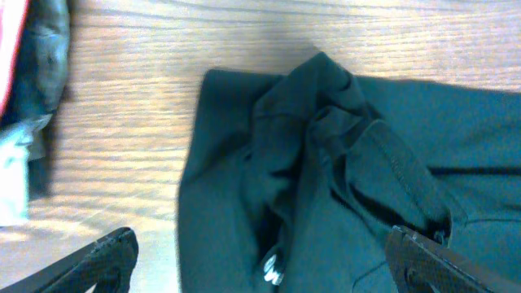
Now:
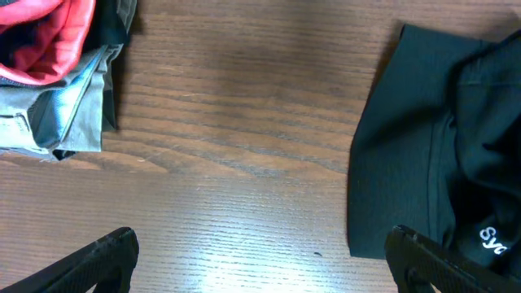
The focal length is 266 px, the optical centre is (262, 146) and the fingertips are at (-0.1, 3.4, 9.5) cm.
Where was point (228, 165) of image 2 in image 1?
[161, 219]
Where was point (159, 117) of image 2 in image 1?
[91, 179]
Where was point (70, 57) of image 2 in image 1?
out of view
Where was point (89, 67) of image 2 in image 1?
[8, 141]
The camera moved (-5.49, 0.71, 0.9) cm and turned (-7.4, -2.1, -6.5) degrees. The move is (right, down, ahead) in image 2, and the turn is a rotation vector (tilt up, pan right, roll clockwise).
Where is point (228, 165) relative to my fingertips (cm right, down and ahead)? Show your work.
In image 1: (161, 219)
Lens distortion: small
With the camera's turn undone = (161, 219) rotated by (7.4, 2.1, 6.5) degrees = (169, 172)
Parallax in x = 169 - 228 = -59 px
Pixels from centre = 169 - 262 = -93 px
Depth = (focal length · move right - pixels from centre · move ahead) / parallax = (266 · (-5.49) - (-93) · 0.9) / (-59) = (-1460.34 - (-83.7)) / (-59) = -1376.64 / (-59) = 23.3 cm
Right of the camera = (x - centre x) · depth / focal length = (228 - 262) · 23.3 / 266 = -3.0 cm
Down from the camera = (y - centre y) · depth / focal length = (165 - 146) · 23.3 / 266 = 1.7 cm
From the fingertips = (right, down, depth) - fingertips = (-3.0, 1.7, 23.3) - (-0.1, 3.4, 9.5) = (-2.9, -1.7, 13.8) cm
Between the fingers? no
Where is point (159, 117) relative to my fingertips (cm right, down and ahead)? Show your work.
In image 1: (91, 179)
Lens distortion: small
With the camera's turn undone = (91, 179) rotated by (7.4, 2.1, 6.5) degrees = (104, 126)
Parallax in x = 104 - 159 = -55 px
Pixels from centre = 104 - 262 = -158 px
Depth = (focal length · move right - pixels from centre · move ahead) / parallax = (266 · (-5.49) - (-158) · 0.9) / (-55) = (-1460.34 - (-142.2)) / (-55) = -1318.14 / (-55) = 24.0 cm
Right of the camera = (x - centre x) · depth / focal length = (159 - 262) · 24.0 / 266 = -9.3 cm
Down from the camera = (y - centre y) · depth / focal length = (117 - 146) · 24.0 / 266 = -2.6 cm
From the fingertips = (right, down, depth) - fingertips = (-9.3, -2.6, 24.0) - (-0.1, 3.4, 9.5) = (-9.2, -6.0, 14.5) cm
Between the fingers? no
